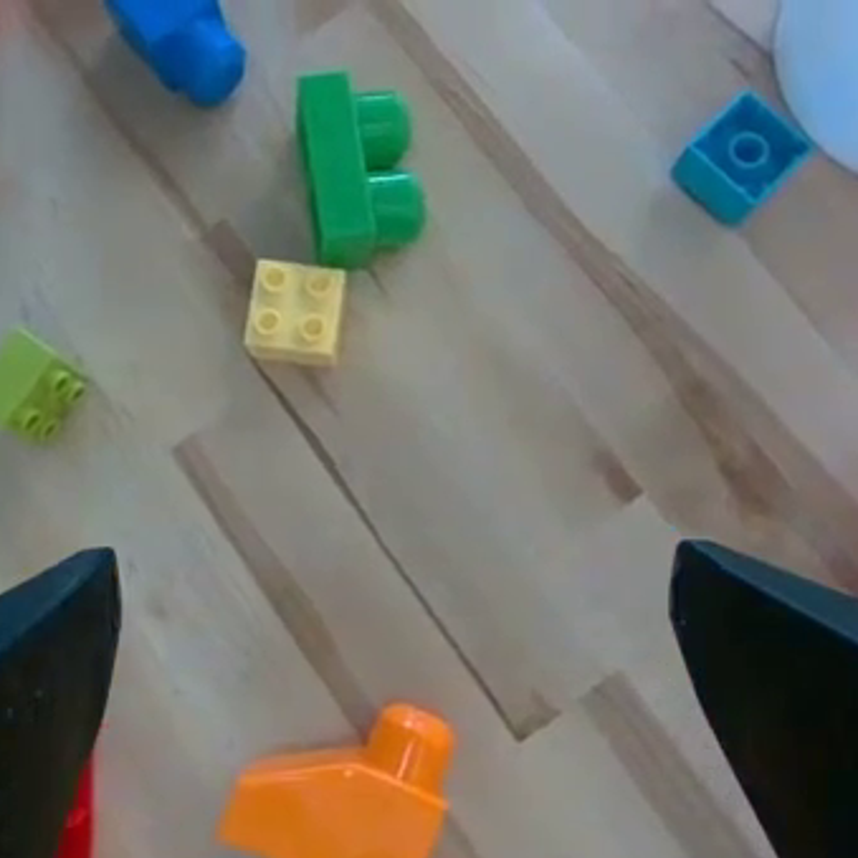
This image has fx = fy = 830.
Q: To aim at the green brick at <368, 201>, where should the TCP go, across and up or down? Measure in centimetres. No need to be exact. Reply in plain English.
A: 0 centimetres to the left and 4 centimetres up, roughly.
